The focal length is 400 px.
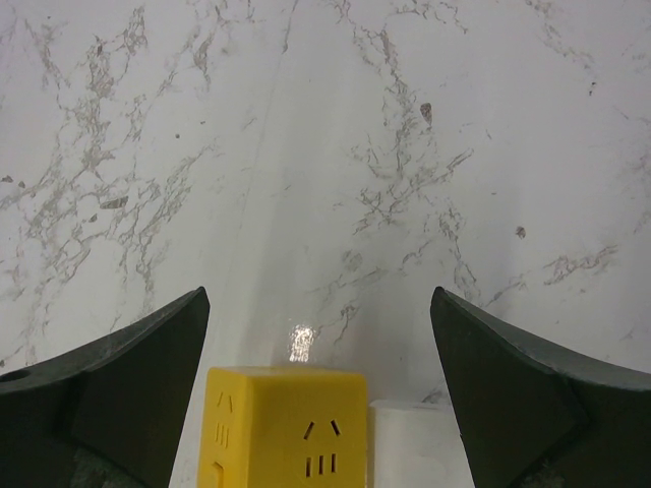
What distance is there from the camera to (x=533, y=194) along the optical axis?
0.732ft

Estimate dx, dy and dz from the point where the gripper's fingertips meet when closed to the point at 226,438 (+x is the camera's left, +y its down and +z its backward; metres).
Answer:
(0.040, 0.062, -0.019)

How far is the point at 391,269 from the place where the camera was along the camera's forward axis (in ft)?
0.77

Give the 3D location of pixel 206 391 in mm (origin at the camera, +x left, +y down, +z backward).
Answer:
(59, 74, -199)

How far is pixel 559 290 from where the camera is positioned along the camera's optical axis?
8.19 inches

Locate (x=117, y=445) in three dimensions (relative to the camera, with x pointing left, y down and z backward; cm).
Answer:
(4.5, 4.4, -8.6)

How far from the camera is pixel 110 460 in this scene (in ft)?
0.27

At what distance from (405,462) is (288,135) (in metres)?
0.21

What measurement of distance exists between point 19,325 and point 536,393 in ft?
1.18

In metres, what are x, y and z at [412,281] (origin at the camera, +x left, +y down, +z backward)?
(-0.051, 0.021, -0.230)

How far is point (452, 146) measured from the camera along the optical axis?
0.24 m

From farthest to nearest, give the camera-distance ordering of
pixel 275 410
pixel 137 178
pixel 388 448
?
pixel 137 178
pixel 388 448
pixel 275 410

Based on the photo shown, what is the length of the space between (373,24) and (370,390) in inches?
9.64

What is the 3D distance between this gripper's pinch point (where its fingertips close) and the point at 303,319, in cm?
9.7

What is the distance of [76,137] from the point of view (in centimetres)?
33.6

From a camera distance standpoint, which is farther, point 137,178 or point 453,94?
point 137,178

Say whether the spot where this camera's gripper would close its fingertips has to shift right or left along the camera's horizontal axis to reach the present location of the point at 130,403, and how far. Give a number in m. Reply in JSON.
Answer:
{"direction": "left", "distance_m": 0.043}

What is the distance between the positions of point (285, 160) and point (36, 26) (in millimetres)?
322

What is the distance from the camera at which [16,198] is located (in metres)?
0.34

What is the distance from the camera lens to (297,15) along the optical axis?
301mm

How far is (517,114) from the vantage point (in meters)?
0.24

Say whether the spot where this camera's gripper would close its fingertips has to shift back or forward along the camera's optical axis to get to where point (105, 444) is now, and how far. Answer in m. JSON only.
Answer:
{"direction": "back", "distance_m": 0.068}

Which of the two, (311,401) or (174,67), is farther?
(174,67)

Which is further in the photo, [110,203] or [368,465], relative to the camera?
[110,203]

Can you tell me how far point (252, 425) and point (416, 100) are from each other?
0.698 feet

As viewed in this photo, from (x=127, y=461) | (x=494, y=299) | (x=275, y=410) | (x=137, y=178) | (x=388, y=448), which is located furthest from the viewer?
(x=137, y=178)

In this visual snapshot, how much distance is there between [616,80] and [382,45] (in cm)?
14.3
